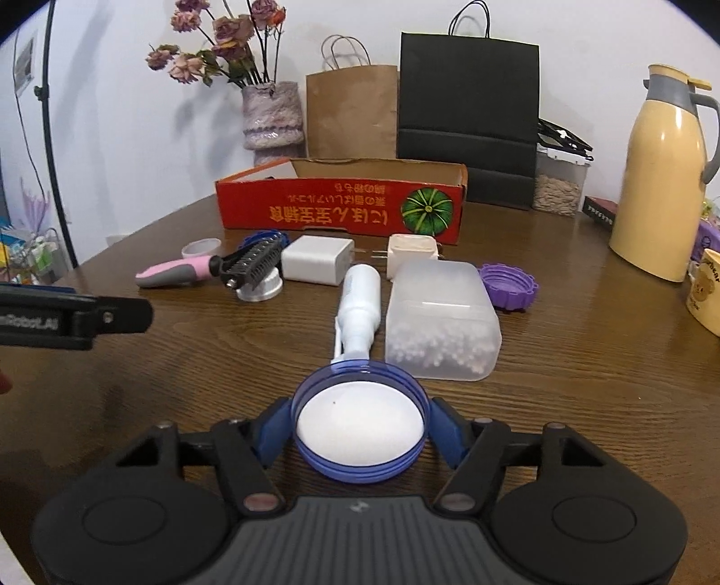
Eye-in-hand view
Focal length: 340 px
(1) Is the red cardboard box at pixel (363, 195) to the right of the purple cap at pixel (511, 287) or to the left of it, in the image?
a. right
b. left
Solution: b. left
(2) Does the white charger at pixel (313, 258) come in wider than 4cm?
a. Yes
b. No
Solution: a. Yes
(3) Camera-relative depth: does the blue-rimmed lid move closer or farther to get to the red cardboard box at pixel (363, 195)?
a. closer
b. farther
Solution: b. farther
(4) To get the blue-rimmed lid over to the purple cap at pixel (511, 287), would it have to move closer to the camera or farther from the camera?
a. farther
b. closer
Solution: a. farther
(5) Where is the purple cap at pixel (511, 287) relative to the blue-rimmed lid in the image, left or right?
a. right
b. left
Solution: a. right
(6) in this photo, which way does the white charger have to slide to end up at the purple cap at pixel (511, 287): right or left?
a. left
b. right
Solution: b. right
